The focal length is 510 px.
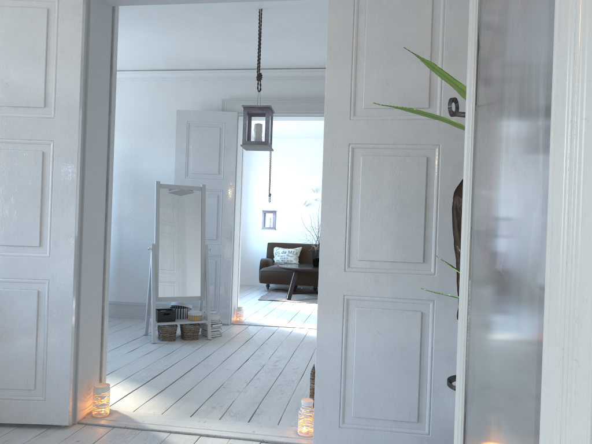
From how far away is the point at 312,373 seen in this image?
2.92m

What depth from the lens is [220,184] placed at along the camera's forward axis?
5623mm

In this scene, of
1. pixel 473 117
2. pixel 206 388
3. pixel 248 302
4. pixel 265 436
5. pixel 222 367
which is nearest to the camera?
pixel 473 117

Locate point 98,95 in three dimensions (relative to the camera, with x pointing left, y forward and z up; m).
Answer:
(1.09, 2.83, 0.75)

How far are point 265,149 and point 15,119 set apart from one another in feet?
6.18

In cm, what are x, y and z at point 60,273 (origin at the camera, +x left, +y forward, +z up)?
(121, 264, -22)

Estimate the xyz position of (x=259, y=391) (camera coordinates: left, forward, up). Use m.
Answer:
(0.24, 3.36, -1.05)

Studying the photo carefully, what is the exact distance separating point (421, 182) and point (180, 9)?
279 cm

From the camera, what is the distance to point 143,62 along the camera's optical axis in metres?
5.50

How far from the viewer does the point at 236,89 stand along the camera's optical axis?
5.72 metres

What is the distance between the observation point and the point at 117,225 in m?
5.93

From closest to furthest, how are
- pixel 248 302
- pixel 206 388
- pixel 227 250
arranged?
pixel 206 388 → pixel 227 250 → pixel 248 302

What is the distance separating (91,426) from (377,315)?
1.61m

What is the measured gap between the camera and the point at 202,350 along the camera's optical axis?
175 inches

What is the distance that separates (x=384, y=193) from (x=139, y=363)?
2.56 meters

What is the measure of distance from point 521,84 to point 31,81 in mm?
2578

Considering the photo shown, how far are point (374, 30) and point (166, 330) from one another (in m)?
3.37

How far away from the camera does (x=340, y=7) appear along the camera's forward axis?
7.99 feet

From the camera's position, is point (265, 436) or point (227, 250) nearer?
point (265, 436)

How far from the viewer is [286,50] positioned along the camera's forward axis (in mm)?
4964

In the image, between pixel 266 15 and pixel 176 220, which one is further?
pixel 176 220

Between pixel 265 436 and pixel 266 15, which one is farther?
pixel 266 15

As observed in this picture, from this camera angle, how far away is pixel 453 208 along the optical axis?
207 cm
